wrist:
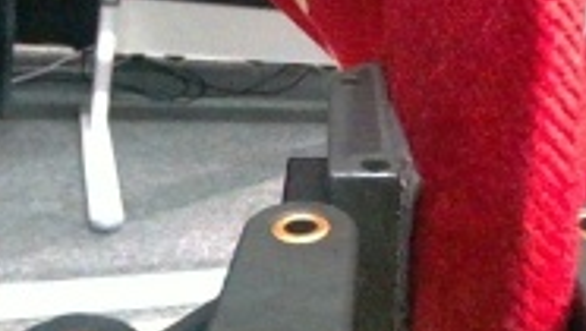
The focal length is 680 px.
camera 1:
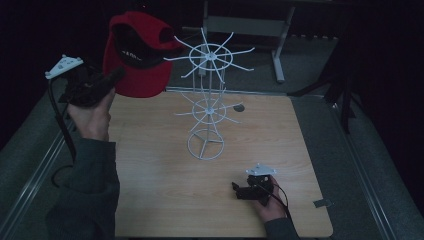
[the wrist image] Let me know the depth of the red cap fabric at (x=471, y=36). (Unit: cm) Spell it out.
Seven centimetres

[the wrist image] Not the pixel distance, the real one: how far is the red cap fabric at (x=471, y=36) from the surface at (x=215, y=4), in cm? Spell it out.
One hundred seventy-eight centimetres

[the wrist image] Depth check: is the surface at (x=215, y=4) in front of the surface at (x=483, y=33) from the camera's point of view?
No

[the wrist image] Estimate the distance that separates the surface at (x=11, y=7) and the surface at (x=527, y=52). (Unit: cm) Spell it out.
One hundred fifty-two centimetres

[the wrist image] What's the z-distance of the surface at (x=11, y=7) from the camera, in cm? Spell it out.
One hundred forty-two centimetres

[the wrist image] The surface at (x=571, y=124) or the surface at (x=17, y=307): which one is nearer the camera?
The surface at (x=571, y=124)

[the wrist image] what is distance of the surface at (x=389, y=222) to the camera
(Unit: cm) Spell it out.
Eight centimetres

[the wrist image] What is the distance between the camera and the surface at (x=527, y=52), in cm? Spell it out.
Seven centimetres

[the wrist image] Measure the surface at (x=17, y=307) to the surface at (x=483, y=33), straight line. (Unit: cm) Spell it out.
One hundred thirty-two centimetres

